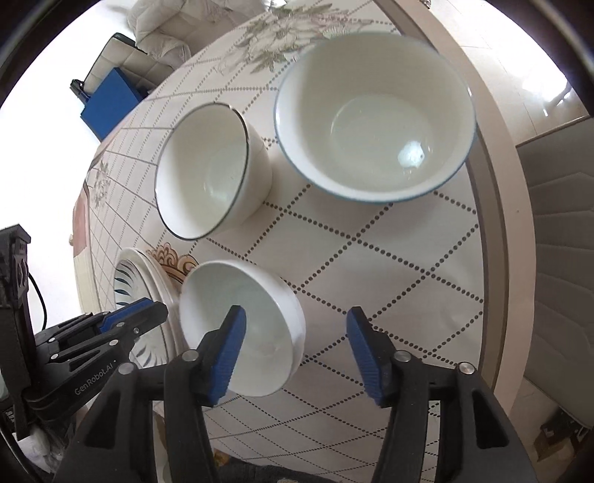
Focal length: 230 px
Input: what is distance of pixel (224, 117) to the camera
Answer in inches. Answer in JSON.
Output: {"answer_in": 6.2}
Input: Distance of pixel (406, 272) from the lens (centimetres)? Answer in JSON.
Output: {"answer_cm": 15.5}
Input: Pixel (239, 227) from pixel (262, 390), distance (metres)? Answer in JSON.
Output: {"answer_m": 0.150}
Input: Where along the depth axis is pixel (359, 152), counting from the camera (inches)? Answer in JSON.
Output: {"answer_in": 6.4}
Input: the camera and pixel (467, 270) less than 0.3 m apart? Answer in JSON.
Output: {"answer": true}
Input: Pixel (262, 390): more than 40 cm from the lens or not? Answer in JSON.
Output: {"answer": false}
